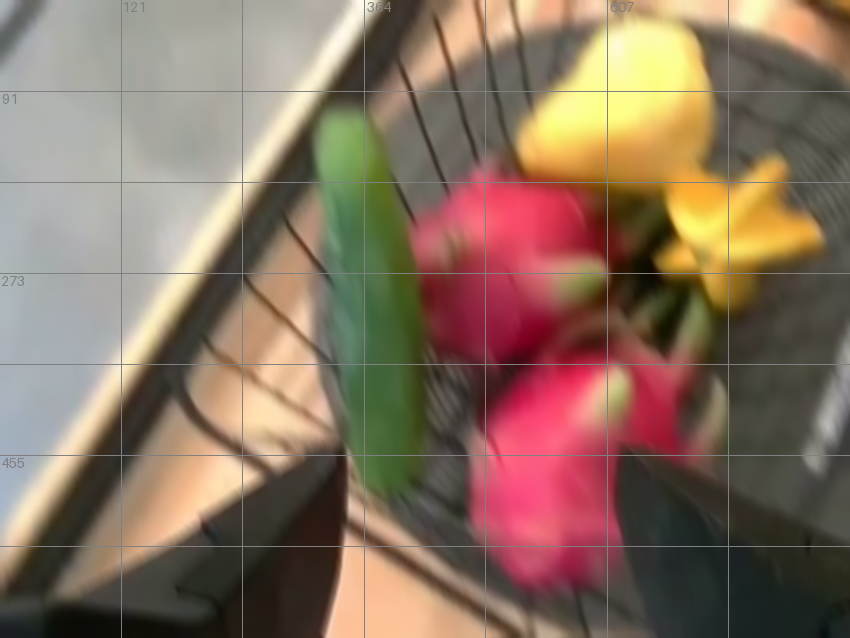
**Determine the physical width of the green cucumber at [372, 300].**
About 1.5 in

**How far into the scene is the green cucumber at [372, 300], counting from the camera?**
About 10.6 in

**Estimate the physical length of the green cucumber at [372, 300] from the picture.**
About 6.9 in

